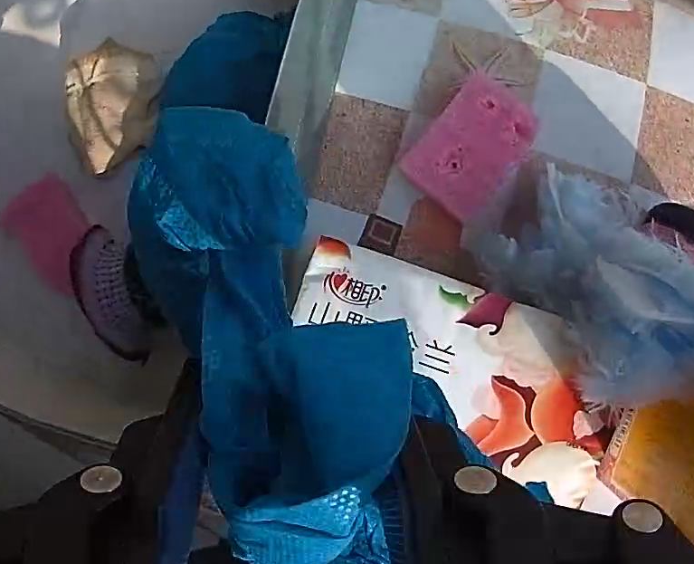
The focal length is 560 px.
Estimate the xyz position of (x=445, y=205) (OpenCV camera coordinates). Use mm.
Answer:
(50, -38, 275)

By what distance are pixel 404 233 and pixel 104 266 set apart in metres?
0.157

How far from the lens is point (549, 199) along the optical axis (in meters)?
0.253

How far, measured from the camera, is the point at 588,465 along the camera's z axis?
0.212 metres

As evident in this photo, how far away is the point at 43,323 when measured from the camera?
1.028 ft

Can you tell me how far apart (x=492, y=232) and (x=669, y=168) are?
11.4 cm

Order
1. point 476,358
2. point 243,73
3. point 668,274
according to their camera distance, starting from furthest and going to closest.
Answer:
point 243,73, point 476,358, point 668,274

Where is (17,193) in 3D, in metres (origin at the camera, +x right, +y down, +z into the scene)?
(-0.220, -0.056, 0.325)

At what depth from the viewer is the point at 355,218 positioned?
30.1 centimetres

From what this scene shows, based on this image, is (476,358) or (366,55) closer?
(476,358)

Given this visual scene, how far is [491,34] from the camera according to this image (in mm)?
296

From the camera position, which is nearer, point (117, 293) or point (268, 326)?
point (268, 326)

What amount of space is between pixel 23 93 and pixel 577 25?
0.353 m

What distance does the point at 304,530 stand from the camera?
3.80 inches

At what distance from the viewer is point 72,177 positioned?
322 millimetres

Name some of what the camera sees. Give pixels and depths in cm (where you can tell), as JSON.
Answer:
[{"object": "tissue pack", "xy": [501, 391], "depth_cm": 21.9}, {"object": "blue mesh cloth", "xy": [275, 337]}, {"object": "table", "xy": [691, 65], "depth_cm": 27.7}]

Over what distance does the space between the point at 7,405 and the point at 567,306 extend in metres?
0.253

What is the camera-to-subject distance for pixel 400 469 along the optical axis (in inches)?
3.70
